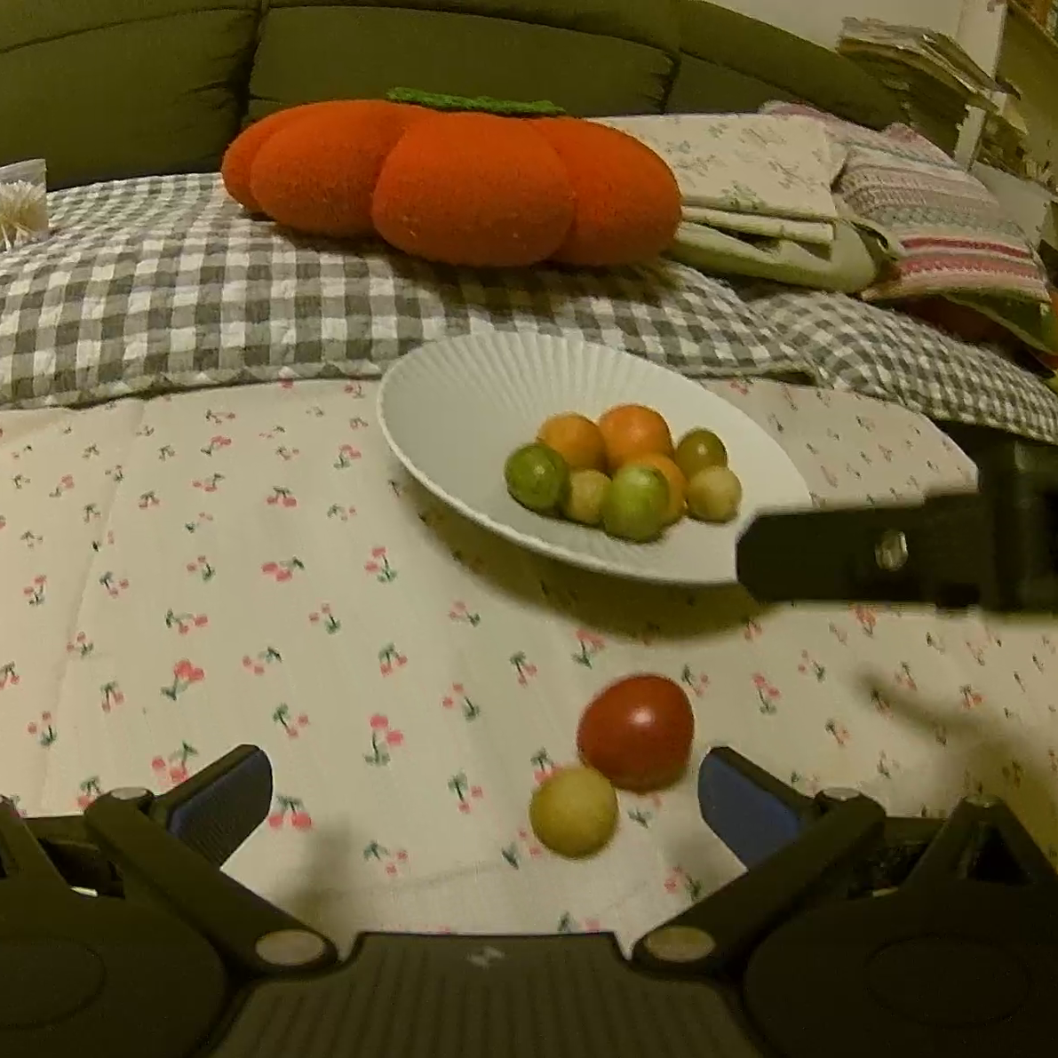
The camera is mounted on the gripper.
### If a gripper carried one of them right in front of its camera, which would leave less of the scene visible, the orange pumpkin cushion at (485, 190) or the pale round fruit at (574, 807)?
The orange pumpkin cushion

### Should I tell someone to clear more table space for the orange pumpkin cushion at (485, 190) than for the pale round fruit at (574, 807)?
Yes

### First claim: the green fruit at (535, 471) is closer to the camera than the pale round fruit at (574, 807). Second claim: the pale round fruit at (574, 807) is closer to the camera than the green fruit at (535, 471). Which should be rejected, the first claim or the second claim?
The first claim

